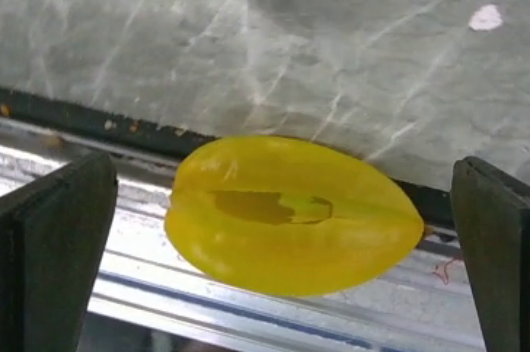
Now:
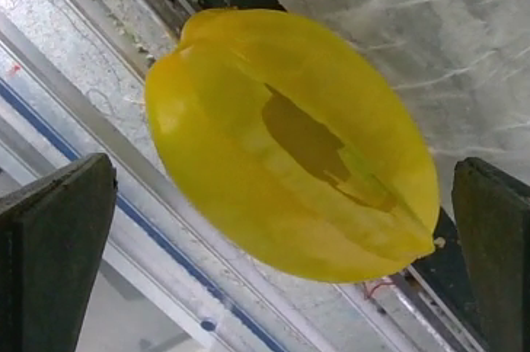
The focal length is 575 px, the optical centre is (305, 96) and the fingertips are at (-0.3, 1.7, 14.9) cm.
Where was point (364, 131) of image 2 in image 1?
[295, 177]
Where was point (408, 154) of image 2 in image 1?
[343, 171]
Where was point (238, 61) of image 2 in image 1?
[189, 189]
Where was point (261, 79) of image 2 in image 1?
[204, 190]
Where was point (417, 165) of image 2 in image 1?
[356, 173]
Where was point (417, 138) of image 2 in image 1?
[349, 158]
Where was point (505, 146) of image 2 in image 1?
[413, 118]
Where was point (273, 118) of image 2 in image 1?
[228, 207]
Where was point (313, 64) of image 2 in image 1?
[238, 161]
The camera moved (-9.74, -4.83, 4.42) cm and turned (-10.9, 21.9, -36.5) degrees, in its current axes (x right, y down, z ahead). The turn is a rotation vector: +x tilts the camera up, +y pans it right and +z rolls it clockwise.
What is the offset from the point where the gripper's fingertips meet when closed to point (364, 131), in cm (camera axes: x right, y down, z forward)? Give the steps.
In image 1: (295, 177)
Lens distortion: small
Corrected for the turn = (295, 177) rotated by (10.9, -21.9, 36.5) degrees = (62, -21)
Disparity in x = 62 - 364 = -302 px
Pixels from centre = 62 - 305 = -243 px
Depth = (focal length * move right - pixels from centre * move ahead) / disparity = (575 * (-9.74) - (-243) * 4.42) / (-302) = (-5600.5 - (-1074.06)) / (-302) = -4526.44 / (-302) = 15.0 cm
Right of the camera = (x - centre x) * depth / focal length = (364 - 305) * 15.0 / 575 = 1.5 cm
Down from the camera = (y - centre y) * depth / focal length = (131 - 96) * 15.0 / 575 = 0.9 cm
From the fingertips = (right, down, depth) - fingertips = (1.5, 0.9, 15.0) - (-0.3, 1.7, 14.9) = (1.8, -0.8, 0.1) cm
Is that point where the fingertips would close? maybe
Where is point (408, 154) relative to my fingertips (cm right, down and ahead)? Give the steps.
In image 1: (343, 171)
Lens distortion: small
Corrected for the turn = (343, 171) rotated by (10.9, -21.9, 36.5) degrees = (111, 5)
Disparity in x = 111 - 408 = -297 px
Pixels from centre = 111 - 305 = -194 px
Depth = (focal length * move right - pixels from centre * move ahead) / disparity = (575 * (-9.74) - (-194) * 4.42) / (-297) = (-5600.5 - (-857.48)) / (-297) = -4743.02 / (-297) = 16.0 cm
Right of the camera = (x - centre x) * depth / focal length = (408 - 305) * 16.0 / 575 = 2.9 cm
Down from the camera = (y - centre y) * depth / focal length = (154 - 96) * 16.0 / 575 = 1.6 cm
From the fingertips = (right, down, depth) - fingertips = (2.9, 1.6, 16.0) - (-0.3, 1.7, 14.9) = (3.2, -0.1, 1.1) cm
Is that point where the fingertips would close? maybe
